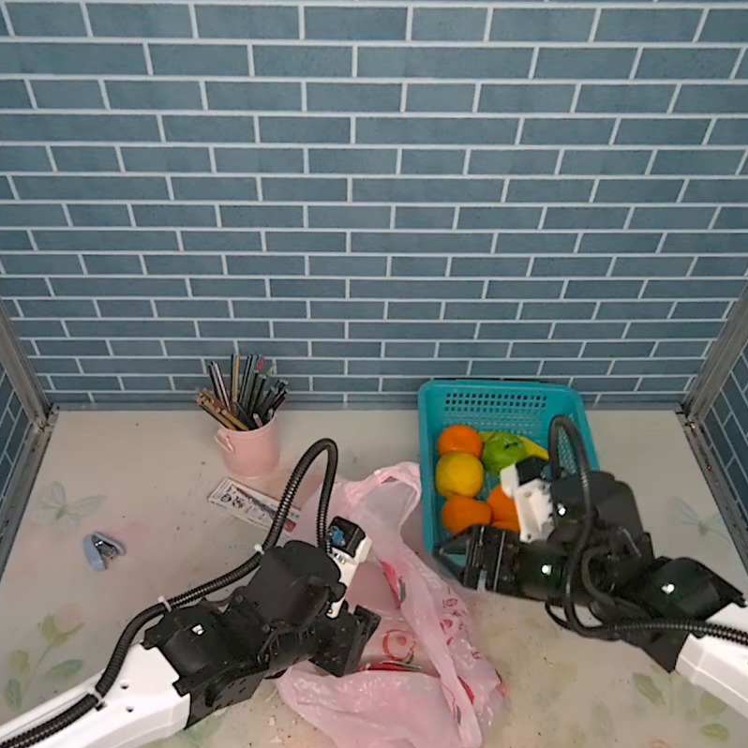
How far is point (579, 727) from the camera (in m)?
0.877
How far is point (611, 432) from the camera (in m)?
1.221
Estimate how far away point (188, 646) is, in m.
0.542
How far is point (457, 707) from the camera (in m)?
0.797
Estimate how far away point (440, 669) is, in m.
0.815
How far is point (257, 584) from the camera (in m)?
0.582
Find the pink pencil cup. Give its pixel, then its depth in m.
(240, 448), 1.064 m
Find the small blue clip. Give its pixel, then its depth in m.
(99, 549), 1.018 m
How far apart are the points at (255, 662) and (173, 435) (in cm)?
71.1
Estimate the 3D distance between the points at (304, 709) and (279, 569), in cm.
26.6
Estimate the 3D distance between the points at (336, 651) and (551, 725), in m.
0.368
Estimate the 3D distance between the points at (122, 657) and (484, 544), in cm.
35.7
